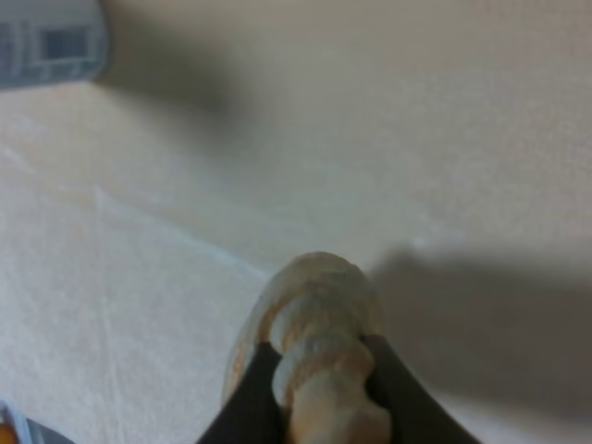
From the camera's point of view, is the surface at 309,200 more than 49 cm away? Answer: No
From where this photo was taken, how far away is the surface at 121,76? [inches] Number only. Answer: 11.2
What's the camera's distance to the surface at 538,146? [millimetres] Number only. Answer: 182
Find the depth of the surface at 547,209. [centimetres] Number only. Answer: 18.5
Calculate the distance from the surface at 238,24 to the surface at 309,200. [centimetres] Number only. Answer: 8.0
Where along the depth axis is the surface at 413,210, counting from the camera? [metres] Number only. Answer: 0.211
